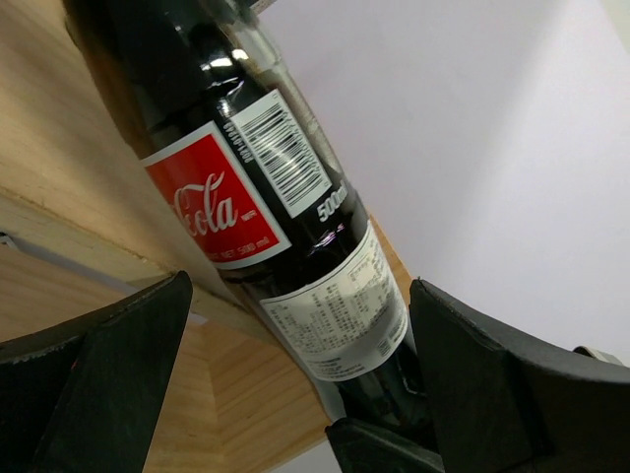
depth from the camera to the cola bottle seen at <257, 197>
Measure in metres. 0.115 metres
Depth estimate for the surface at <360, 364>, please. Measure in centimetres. 14.6 centimetres
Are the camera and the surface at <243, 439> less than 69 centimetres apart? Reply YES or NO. YES
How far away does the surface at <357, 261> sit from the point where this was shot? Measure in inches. 5.3 inches
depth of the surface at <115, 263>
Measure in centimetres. 12.7 centimetres
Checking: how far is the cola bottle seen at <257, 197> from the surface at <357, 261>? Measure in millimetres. 43 millimetres
